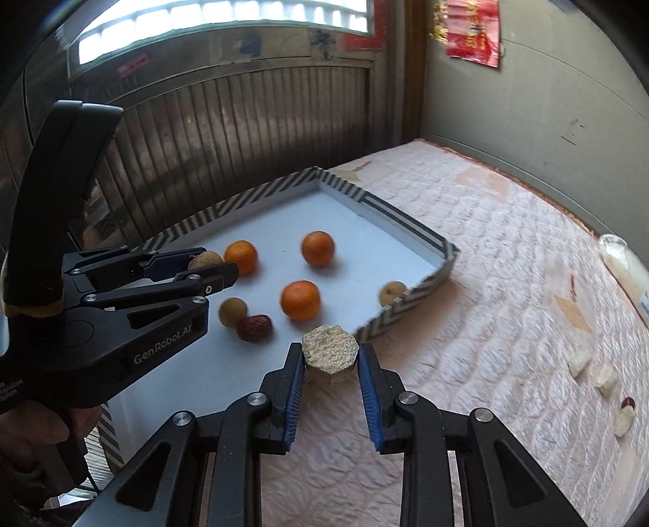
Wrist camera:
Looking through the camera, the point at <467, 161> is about 444 mm away.
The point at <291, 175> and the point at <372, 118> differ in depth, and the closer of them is the point at <291, 175>.
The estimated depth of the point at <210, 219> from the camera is 264 mm.
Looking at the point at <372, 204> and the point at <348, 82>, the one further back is the point at <348, 82>.
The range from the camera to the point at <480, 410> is 64 mm.
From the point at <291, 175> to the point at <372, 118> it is 428 mm.
